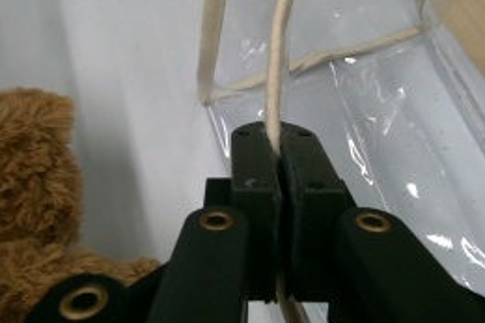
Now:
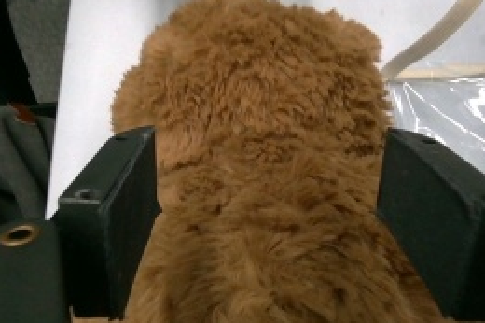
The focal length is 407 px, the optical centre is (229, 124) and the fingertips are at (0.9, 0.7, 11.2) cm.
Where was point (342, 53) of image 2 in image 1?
out of view
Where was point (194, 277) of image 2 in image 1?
out of view
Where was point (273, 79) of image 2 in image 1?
out of view
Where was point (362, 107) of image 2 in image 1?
[4, 196]
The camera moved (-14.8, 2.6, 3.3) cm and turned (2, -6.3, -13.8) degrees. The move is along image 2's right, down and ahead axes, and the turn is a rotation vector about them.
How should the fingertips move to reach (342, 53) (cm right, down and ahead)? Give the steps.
In image 1: out of view, so can't triangulate
Depth ≈ 17.4 cm
Right of the camera = (x - centre x) * depth / focal length = (342 - 229) * 17.4 / 407 = 4.8 cm
Down from the camera = (y - centre y) * depth / focal length = (53 - 124) * 17.4 / 407 = -3.0 cm
Offset = (right, down, depth) - fingertips = (4.8, -3.0, 17.4) - (0.9, 0.7, 11.2) = (3.9, -3.7, 6.2) cm
Between the fingers? no
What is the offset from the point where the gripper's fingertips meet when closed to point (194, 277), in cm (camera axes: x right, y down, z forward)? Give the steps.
In image 1: out of view, so can't triangulate
Depth ≈ 12.8 cm
Right of the camera = (x - centre x) * depth / focal length = (194 - 229) * 12.8 / 407 = -1.1 cm
Down from the camera = (y - centre y) * depth / focal length = (277 - 124) * 12.8 / 407 = 4.8 cm
Offset = (right, down, depth) - fingertips = (-1.1, 4.8, 12.8) - (0.9, 0.7, 11.2) = (-2.0, 4.1, 1.6) cm
Between the fingers? no
